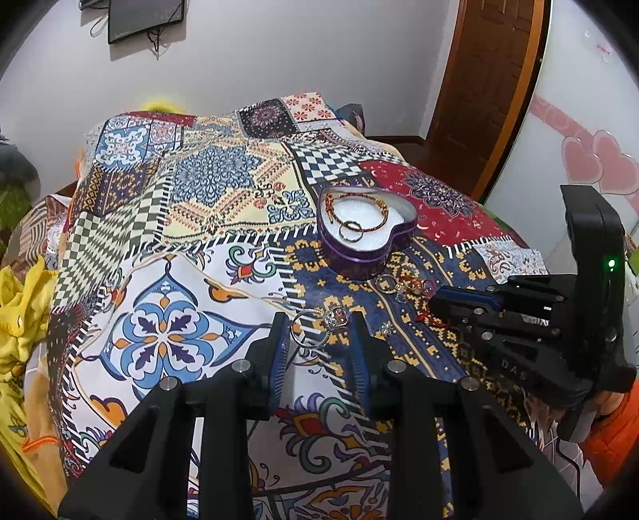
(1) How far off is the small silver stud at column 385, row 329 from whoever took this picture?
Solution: Approximately 17.3 cm
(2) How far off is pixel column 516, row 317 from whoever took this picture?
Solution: Approximately 11.7 cm
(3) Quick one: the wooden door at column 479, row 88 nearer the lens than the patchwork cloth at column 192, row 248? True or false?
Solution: False
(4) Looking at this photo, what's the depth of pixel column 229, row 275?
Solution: Approximately 19.6 cm
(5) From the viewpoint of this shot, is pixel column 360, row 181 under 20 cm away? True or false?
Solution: False
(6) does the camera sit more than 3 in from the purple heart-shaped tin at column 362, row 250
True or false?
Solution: True
